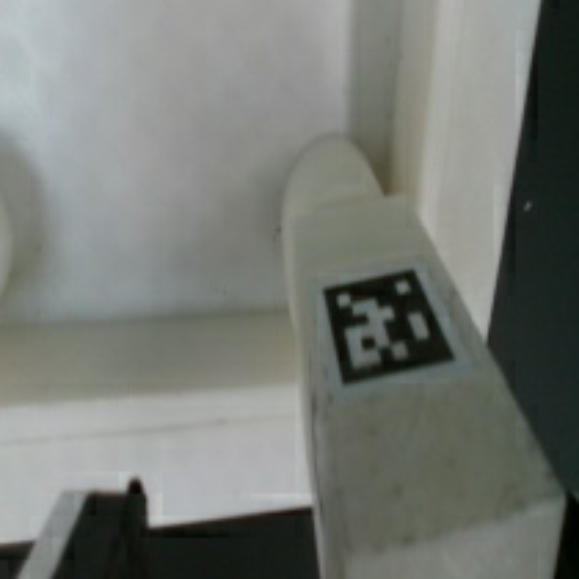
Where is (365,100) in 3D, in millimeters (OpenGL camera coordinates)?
(24, 34, -140)

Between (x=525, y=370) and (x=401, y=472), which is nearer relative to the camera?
(x=401, y=472)

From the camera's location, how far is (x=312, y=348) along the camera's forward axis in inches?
3.37

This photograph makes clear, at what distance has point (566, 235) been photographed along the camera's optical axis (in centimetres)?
16.4

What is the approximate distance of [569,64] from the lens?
14.6cm

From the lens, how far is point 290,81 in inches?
5.33

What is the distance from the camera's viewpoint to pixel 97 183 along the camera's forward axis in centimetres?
13.6

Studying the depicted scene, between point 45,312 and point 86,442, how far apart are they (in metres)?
0.03

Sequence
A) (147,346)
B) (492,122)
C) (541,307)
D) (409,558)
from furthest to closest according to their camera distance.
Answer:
1. (541,307)
2. (147,346)
3. (492,122)
4. (409,558)

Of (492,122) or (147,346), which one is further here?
(147,346)

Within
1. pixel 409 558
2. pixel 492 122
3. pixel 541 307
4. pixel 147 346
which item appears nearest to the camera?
pixel 409 558

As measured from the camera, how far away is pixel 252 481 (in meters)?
0.14

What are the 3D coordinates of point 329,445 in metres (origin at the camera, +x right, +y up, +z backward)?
(0.007, -0.014, -0.071)

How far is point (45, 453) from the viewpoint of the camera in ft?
0.42

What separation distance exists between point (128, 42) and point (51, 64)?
2.2 centimetres

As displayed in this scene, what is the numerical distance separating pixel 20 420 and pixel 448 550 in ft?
0.39

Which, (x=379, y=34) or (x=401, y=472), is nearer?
(x=401, y=472)

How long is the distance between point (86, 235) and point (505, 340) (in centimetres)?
15.6

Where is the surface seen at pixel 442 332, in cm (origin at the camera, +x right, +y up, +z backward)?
(3.0, -0.5, -8.4)

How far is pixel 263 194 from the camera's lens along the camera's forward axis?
0.14m

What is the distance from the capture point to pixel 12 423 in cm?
12.6

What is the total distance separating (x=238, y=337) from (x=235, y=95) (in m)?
0.04

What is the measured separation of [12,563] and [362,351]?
0.16 meters
